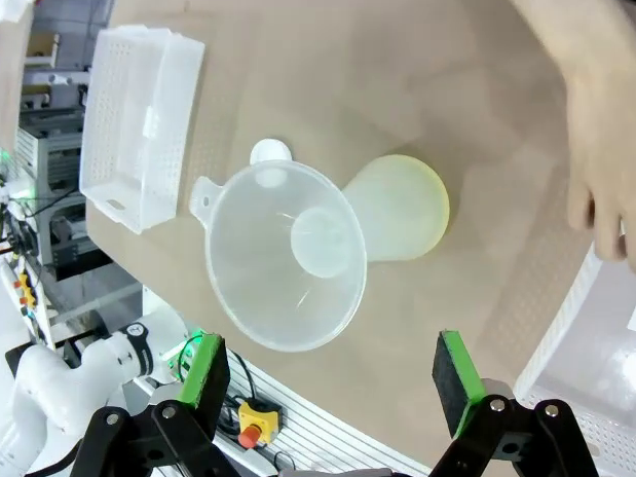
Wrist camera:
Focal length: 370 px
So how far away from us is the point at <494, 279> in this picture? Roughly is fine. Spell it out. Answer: Three hundred thirty-eight millimetres.
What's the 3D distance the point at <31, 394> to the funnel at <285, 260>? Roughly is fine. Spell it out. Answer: Six hundred sixty-six millimetres.
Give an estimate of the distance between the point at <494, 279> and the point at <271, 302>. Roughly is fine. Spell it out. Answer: Two hundred thirty-five millimetres.
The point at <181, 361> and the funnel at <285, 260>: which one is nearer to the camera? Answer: The funnel at <285, 260>.
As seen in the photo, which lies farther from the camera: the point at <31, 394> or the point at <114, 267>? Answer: The point at <114, 267>.
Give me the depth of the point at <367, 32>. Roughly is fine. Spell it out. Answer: Three hundred forty-eight millimetres.
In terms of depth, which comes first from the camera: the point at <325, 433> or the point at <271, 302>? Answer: The point at <271, 302>.
